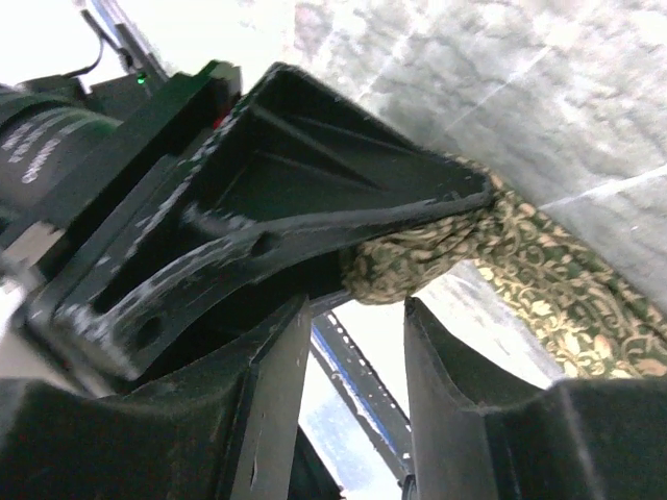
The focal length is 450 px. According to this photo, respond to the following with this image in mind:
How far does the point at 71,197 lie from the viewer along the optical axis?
0.107 m

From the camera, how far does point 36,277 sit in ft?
0.312

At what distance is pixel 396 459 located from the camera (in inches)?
15.42

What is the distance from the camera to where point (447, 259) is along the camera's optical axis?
15.2 cm

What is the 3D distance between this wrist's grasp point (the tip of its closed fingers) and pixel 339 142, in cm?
5.4

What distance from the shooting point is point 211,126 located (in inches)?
5.81

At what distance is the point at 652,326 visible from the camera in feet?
0.388

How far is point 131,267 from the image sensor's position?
0.101 m

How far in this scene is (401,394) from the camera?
1.060 feet

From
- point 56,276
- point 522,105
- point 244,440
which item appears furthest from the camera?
point 522,105

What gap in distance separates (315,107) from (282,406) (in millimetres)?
94

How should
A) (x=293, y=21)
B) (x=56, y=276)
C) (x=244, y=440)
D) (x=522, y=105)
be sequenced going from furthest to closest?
(x=293, y=21) → (x=522, y=105) → (x=56, y=276) → (x=244, y=440)

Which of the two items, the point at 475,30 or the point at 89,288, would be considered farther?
the point at 475,30

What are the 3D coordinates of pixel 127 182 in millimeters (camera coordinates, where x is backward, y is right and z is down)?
(-118, -51, -17)

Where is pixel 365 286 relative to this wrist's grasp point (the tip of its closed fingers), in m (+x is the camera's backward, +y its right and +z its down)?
(-0.005, 0.004, -0.005)

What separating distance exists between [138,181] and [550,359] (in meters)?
0.154

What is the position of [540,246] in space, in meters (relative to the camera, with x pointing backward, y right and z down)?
(-0.138, 0.066, -0.001)

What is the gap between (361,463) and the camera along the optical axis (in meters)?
0.530

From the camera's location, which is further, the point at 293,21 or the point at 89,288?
the point at 293,21

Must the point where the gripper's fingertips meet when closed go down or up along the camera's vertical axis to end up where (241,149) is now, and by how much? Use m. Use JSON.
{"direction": "up", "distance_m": 0.047}

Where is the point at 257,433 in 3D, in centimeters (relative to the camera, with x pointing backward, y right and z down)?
(-8.5, -1.4, 3.4)

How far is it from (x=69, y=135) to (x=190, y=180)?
0.149 ft

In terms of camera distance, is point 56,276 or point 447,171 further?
point 447,171

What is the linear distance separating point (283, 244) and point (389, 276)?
44 mm

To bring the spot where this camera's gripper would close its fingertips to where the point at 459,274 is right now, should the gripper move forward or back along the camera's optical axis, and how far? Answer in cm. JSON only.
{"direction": "forward", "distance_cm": 4.6}

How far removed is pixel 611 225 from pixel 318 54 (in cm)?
15.2

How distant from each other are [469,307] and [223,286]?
122 mm
